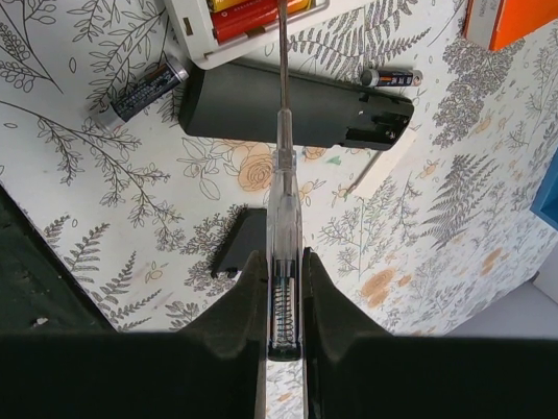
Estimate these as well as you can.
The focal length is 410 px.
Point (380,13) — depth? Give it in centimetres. It's roughly 20.9 centimetres from the lens.
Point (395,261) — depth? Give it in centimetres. It's roughly 42.7 centimetres from the lens.
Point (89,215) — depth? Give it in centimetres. It's roughly 20.3 centimetres from the lens.
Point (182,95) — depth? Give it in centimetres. It's roughly 18.5 centimetres from the lens.
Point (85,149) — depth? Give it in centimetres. It's roughly 18.0 centimetres from the lens.
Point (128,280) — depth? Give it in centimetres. It's roughly 24.7 centimetres from the lens.
